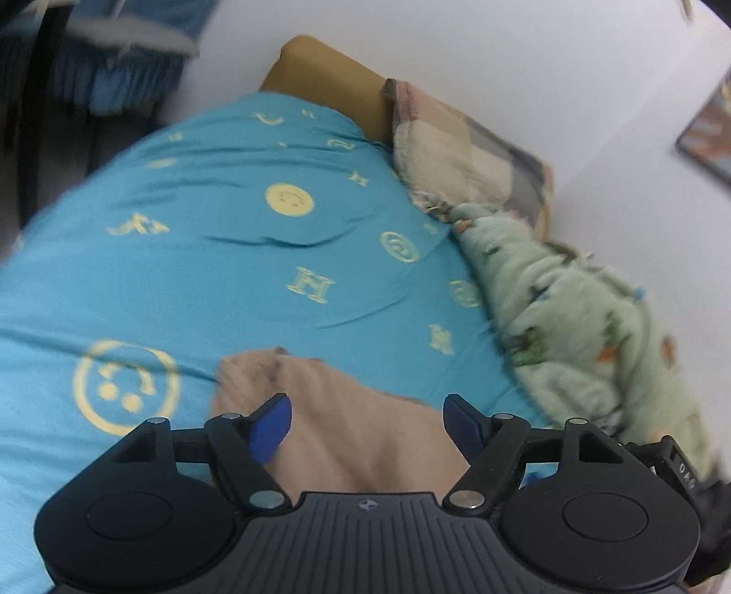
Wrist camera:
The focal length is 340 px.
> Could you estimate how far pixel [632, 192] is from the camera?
842 mm
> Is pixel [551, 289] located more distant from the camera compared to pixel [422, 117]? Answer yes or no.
no
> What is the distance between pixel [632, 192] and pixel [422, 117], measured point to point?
767 mm
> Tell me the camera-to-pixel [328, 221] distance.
459 mm
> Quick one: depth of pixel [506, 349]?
557 mm
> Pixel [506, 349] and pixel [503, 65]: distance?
957 mm
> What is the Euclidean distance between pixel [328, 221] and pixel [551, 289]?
387 mm
